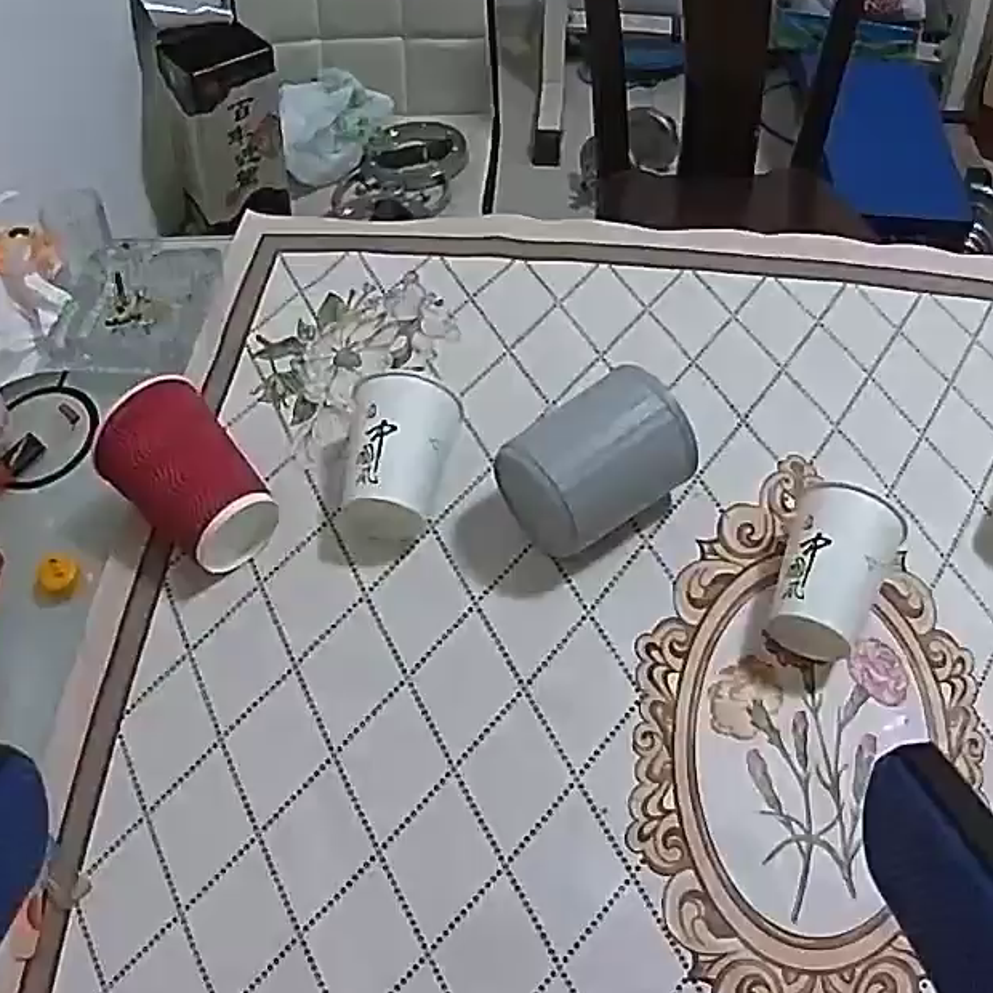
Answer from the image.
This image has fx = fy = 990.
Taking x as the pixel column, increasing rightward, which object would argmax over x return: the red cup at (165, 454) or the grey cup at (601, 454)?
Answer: The grey cup
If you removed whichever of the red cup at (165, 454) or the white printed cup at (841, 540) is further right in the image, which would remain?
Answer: The red cup
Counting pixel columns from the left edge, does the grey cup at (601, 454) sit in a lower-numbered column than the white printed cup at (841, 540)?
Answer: Yes
